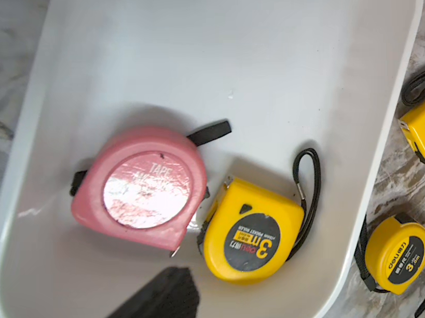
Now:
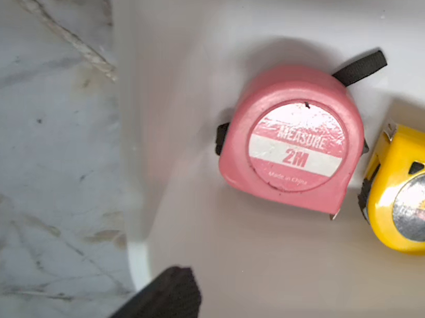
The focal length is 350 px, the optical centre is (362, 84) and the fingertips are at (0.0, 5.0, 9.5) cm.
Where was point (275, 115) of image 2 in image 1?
[133, 163]
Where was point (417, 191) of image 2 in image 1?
[245, 228]
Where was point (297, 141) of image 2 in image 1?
[148, 185]
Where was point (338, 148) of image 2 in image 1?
[183, 193]
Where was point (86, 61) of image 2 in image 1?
out of view
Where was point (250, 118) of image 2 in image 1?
[110, 164]
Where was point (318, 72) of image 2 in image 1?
[174, 133]
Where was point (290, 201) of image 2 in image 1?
[134, 237]
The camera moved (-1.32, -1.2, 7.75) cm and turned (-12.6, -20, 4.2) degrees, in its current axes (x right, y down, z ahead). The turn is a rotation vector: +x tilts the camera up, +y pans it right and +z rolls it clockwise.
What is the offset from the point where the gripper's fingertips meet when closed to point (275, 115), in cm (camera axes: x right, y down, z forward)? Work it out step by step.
Match in image 1: (133, 163)
Lens distortion: small, but non-square pixels can throw off triangulation
Estimated depth ≈ 14.4 cm
Right of the camera = (x − centre x) × depth / focal length = (275 − 362) × 14.4 / 350 = -3.6 cm
Down from the camera = (y − centre y) × depth / focal length = (115 − 84) × 14.4 / 350 = 1.3 cm
From the fingertips = (right, down, depth) − fingertips = (-3.6, 1.3, 14.4) − (0.0, 5.0, 9.5) = (-3.6, -3.7, 4.9) cm
Is that point where the fingertips would close? no
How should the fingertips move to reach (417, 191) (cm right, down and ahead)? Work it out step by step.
Match in image 1: (245, 228)
Lens distortion: small, but non-square pixels can throw off triangulation
Estimated depth ≈ 16.4 cm
Right of the camera ≈ 2.6 cm
Down from the camera ≈ 4.7 cm
From the fingertips = (right, down, depth) − fingertips = (2.6, 4.7, 16.4) − (0.0, 5.0, 9.5) = (2.6, -0.3, 6.9) cm
Is that point where the fingertips would close? no
